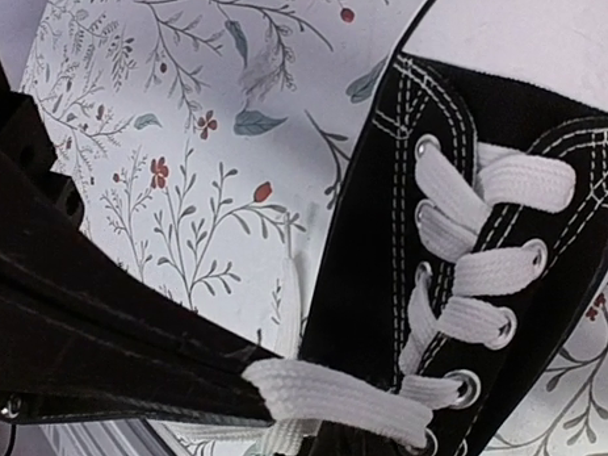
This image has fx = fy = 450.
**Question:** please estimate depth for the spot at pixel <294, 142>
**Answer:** Approx. 18.6 cm.

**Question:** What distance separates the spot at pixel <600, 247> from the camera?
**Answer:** Approx. 8.9 cm.

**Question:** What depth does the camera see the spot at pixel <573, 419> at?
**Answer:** Approx. 11.6 cm.

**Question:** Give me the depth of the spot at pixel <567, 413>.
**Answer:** Approx. 11.8 cm.

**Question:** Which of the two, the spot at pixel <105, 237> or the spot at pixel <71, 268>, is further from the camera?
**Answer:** The spot at pixel <105, 237>.

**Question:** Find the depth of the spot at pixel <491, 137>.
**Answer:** Approx. 9.8 cm.

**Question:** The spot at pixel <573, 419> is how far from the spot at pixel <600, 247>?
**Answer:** Approx. 6.5 cm.

